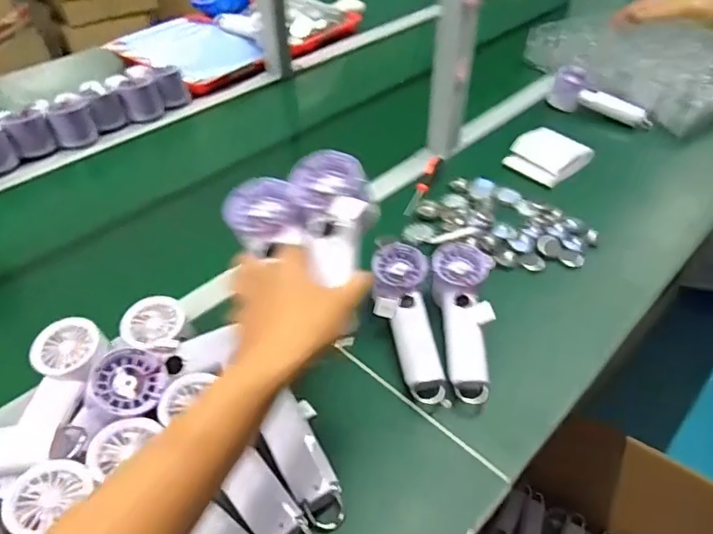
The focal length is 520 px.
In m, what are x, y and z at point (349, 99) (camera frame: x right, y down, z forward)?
(-0.012, -0.357, 1.134)

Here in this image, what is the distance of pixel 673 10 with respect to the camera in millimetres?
1080

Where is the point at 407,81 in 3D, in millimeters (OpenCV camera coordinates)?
(111, -398, 1136)

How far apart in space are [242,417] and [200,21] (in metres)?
1.151

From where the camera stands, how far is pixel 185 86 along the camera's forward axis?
1036 mm

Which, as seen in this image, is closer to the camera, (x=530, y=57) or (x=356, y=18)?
(x=530, y=57)

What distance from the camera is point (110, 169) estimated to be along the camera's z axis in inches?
38.25

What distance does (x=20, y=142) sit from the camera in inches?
34.27

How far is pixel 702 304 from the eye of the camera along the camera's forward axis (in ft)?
5.106

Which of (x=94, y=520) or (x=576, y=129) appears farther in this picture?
(x=576, y=129)

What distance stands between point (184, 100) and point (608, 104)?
2.589 ft

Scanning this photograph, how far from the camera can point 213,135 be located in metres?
1.065

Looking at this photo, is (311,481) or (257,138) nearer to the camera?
(311,481)

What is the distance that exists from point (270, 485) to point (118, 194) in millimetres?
718

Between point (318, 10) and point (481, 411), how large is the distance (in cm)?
102.2

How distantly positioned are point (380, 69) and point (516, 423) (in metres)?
0.861

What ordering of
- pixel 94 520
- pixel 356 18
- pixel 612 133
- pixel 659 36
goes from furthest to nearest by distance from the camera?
1. pixel 356 18
2. pixel 659 36
3. pixel 612 133
4. pixel 94 520

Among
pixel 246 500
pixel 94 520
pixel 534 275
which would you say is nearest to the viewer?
pixel 94 520

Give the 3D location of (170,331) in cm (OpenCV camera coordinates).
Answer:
(-19.4, 6.8, 55.9)

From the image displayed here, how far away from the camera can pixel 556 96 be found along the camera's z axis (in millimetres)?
993

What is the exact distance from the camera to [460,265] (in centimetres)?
62.2

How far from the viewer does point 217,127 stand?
106.5cm

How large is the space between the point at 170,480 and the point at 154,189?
2.715ft
